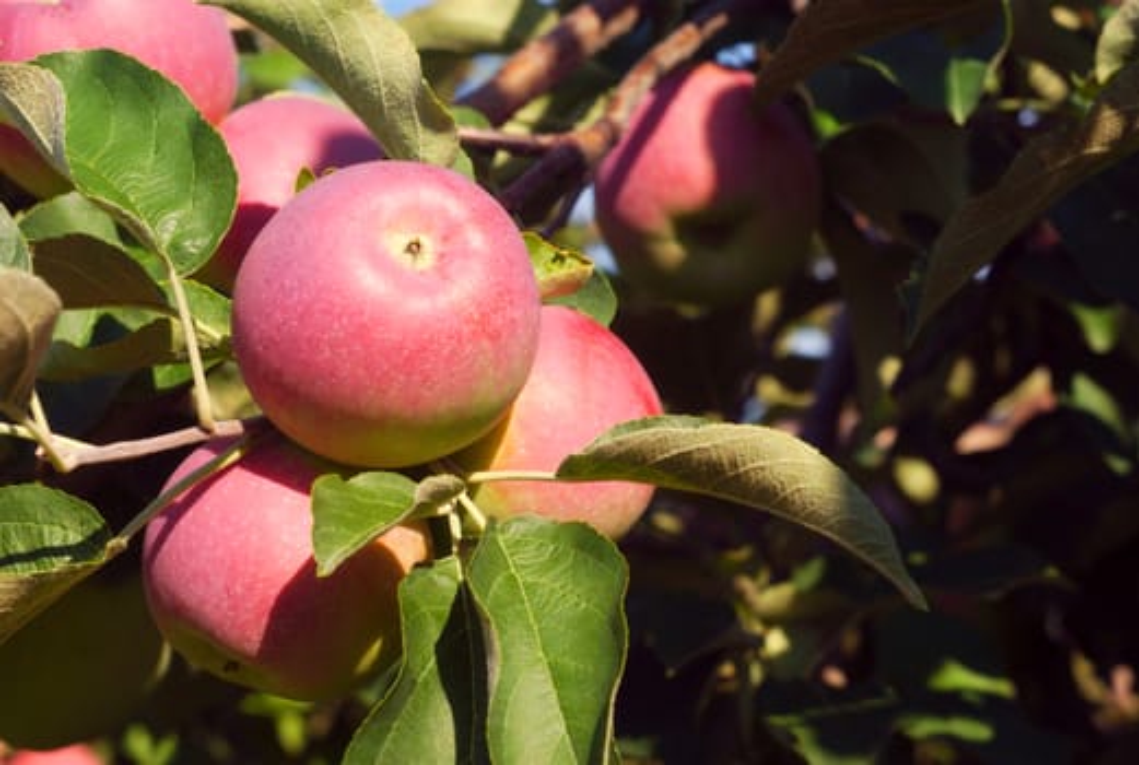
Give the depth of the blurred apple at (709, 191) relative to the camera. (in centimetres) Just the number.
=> 86.6
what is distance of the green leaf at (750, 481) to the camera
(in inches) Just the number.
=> 24.3
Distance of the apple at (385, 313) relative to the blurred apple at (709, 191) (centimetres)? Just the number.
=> 29.1
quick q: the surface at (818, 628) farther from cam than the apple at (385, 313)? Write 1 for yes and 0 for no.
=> 1
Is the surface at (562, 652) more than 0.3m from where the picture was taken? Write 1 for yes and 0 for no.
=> 1
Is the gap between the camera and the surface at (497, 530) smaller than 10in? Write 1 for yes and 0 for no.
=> 0
